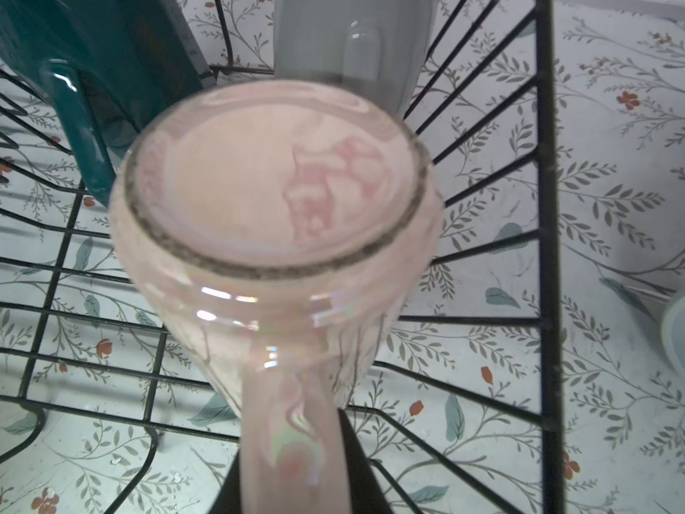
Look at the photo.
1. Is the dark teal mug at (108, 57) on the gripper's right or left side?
Left
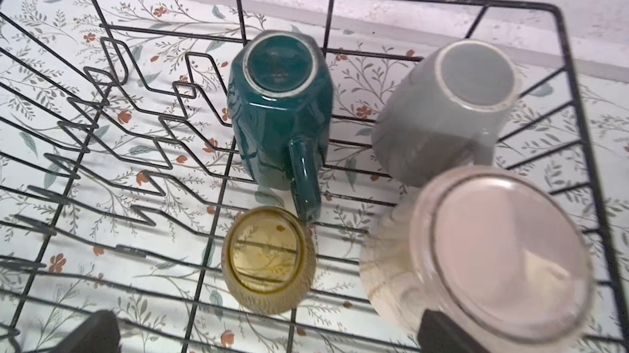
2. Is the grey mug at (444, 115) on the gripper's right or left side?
Right
